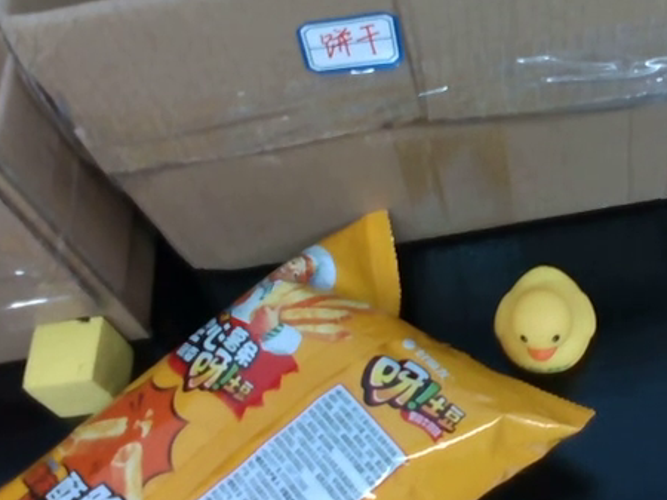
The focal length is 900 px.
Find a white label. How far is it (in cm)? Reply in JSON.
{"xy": [352, 45], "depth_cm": 34.9}
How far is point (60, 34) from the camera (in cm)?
33.8
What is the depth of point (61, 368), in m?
0.437
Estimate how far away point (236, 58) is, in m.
0.350
